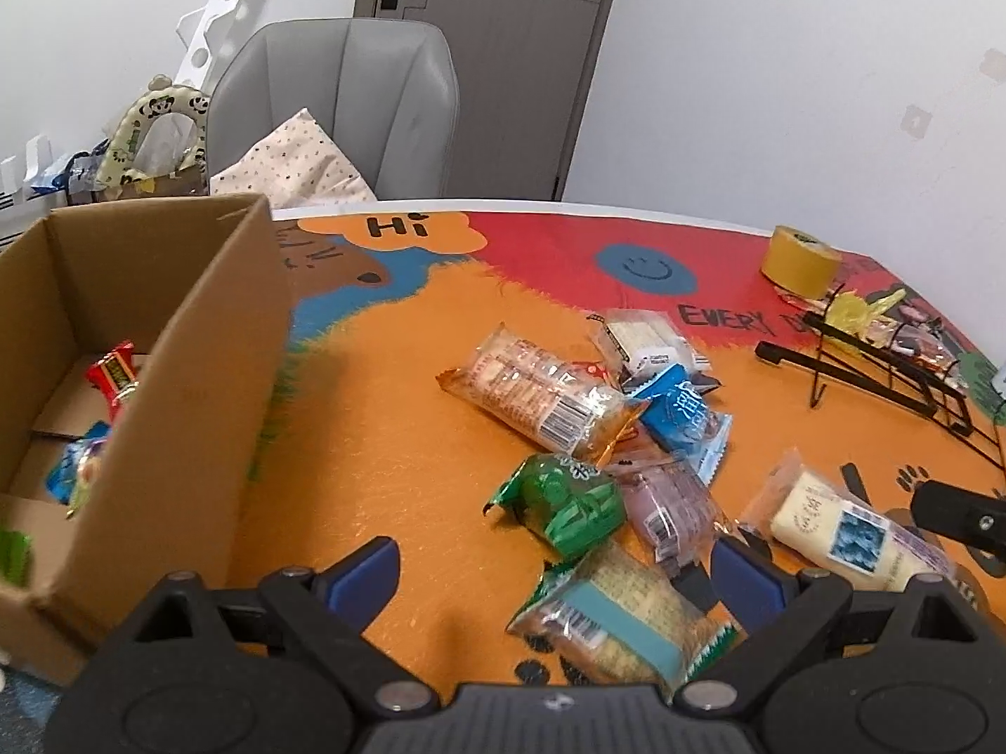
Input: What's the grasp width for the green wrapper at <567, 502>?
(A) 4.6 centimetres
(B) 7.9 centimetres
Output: A
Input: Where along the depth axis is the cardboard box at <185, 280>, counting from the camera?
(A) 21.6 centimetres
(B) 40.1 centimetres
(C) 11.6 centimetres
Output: A
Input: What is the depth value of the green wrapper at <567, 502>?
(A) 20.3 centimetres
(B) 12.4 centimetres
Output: A
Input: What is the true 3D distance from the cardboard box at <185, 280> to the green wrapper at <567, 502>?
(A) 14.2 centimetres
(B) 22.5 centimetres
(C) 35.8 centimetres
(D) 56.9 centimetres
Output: B
